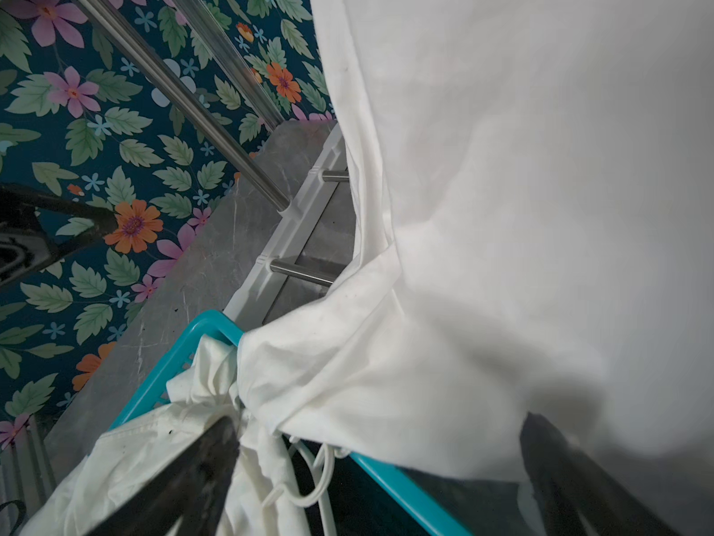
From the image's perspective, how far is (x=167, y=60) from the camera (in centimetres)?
60.7

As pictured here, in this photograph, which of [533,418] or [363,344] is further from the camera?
[363,344]

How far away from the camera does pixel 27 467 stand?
51.9cm

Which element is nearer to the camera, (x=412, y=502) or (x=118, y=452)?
(x=412, y=502)

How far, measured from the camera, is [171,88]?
32.1cm

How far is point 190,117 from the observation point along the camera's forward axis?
34.5cm

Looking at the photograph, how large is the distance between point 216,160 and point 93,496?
620 mm

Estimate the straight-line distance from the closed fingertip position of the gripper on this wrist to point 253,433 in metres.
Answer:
0.18

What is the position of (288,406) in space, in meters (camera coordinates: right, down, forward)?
(-0.045, 0.086, 0.205)

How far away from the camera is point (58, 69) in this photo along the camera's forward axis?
0.51 m

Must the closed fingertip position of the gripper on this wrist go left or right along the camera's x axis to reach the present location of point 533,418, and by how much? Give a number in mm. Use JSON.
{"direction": "right", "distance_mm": 48}

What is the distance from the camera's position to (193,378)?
0.32 meters

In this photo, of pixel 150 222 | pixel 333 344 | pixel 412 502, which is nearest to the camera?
pixel 412 502

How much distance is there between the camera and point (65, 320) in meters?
0.60

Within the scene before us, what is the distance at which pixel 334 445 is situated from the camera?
0.19 meters

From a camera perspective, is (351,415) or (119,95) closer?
(351,415)

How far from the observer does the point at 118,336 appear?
2.210 feet

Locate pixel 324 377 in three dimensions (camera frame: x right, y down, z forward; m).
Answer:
(-0.021, 0.067, 0.202)

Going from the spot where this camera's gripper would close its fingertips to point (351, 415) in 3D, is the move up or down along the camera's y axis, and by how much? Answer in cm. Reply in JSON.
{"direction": "down", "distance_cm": 3.6}

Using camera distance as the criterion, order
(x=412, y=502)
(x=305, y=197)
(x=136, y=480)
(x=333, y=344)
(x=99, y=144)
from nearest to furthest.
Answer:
(x=412, y=502) < (x=333, y=344) < (x=136, y=480) < (x=305, y=197) < (x=99, y=144)

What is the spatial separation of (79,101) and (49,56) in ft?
0.20

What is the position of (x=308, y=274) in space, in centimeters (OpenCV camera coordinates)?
(-6.5, 0.8, 42.6)

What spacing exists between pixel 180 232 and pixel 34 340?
299 mm

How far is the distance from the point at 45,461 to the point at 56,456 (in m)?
0.02

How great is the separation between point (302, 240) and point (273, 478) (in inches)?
12.56

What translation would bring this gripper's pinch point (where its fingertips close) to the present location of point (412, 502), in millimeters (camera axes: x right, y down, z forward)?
(26, 73, 73)

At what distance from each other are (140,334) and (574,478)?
2.198 ft
